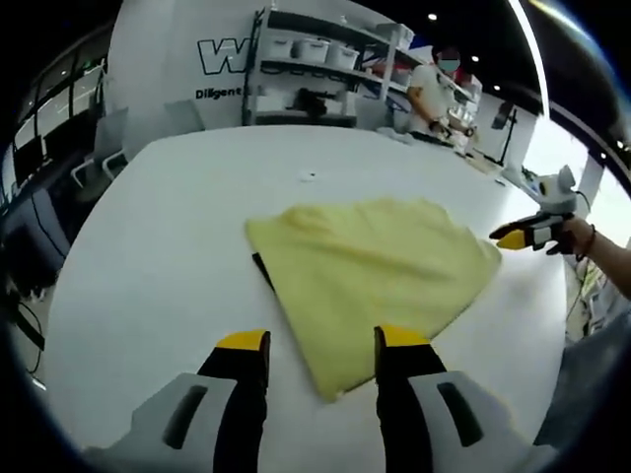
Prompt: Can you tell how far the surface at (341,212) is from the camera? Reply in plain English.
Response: Somewhere near 0.307m.

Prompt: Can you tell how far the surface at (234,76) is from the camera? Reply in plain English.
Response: Somewhere near 1.681m.

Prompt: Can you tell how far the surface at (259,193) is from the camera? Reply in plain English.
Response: Somewhere near 0.327m.

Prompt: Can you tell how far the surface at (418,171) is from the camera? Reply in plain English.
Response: Somewhere near 0.575m.

